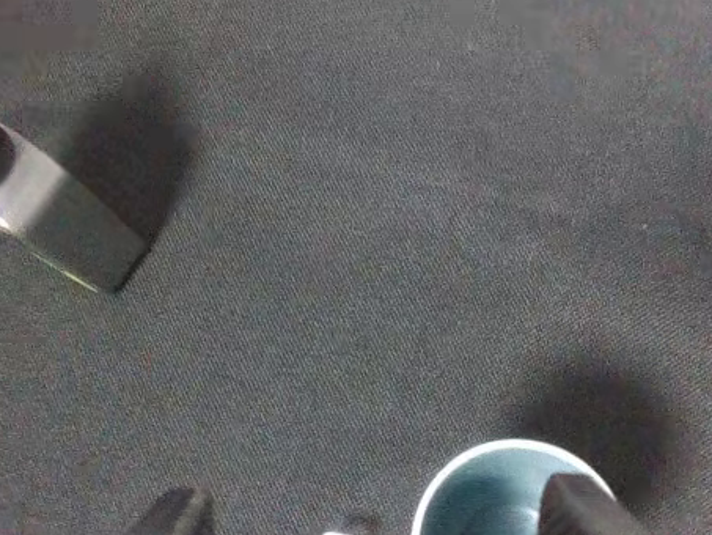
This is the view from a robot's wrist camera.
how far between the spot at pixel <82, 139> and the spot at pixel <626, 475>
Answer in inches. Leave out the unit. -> 11.8
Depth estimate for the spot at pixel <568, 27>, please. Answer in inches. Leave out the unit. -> 17.9
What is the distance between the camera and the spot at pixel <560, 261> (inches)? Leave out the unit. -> 16.7
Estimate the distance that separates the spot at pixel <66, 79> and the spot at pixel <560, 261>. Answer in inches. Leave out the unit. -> 10.2
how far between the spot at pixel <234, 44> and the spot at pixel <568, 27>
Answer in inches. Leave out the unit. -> 6.3
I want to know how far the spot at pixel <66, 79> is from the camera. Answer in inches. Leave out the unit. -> 19.1
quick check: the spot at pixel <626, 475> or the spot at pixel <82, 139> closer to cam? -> spot at pixel <626, 475>
